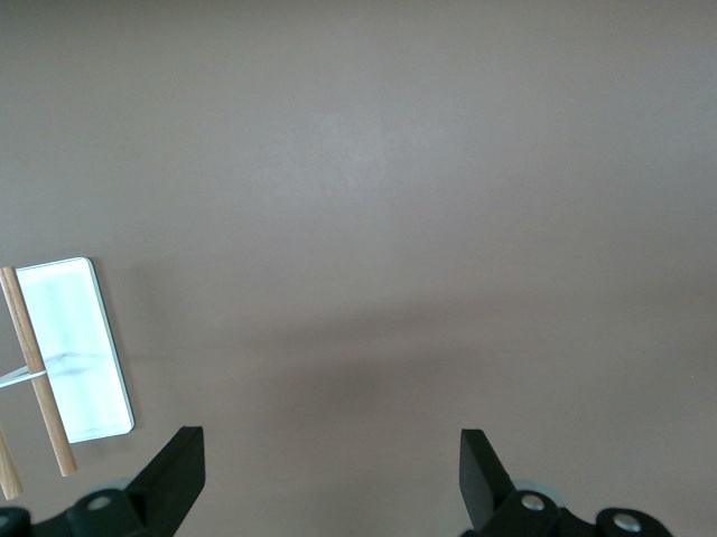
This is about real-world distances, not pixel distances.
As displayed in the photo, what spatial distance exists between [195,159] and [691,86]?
23.94 inches

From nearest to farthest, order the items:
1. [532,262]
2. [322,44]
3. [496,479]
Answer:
[496,479], [322,44], [532,262]

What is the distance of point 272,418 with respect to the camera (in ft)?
1.90

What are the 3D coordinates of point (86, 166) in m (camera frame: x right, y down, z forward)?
(-0.343, -0.134, 0.536)

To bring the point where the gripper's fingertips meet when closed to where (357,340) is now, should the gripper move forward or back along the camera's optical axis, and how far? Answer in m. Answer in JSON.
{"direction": "forward", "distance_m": 0.400}

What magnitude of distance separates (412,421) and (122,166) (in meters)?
0.49

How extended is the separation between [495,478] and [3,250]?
0.66 meters

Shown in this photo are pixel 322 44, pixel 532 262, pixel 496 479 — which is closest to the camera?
pixel 496 479

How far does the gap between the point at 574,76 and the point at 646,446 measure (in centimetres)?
49.4

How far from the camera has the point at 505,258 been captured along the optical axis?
54.8cm

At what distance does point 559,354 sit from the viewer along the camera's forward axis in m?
0.56

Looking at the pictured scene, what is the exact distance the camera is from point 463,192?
537 millimetres

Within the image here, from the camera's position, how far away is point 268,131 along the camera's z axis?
20.81 inches

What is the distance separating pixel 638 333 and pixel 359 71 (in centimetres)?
48.7

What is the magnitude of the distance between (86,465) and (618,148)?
32.02 inches

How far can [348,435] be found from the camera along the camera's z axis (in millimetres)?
582

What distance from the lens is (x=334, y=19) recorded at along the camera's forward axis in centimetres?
51.0

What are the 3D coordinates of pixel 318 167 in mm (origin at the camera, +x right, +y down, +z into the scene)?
(-53, -131, 534)

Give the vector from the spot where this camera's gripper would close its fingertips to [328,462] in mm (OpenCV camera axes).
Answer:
(-35, 195, 424)

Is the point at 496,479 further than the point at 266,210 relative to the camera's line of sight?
No

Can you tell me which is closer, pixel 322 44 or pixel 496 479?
pixel 496 479

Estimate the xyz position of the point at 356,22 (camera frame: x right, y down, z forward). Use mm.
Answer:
(-6, -297, 511)

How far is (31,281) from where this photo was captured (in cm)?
55.0

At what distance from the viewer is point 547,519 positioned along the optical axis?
97 millimetres

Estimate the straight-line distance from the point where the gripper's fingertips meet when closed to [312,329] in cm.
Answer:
40.2

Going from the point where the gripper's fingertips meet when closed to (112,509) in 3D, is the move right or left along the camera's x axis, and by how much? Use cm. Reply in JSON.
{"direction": "left", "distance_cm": 4.8}

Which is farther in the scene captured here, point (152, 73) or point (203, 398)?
point (203, 398)
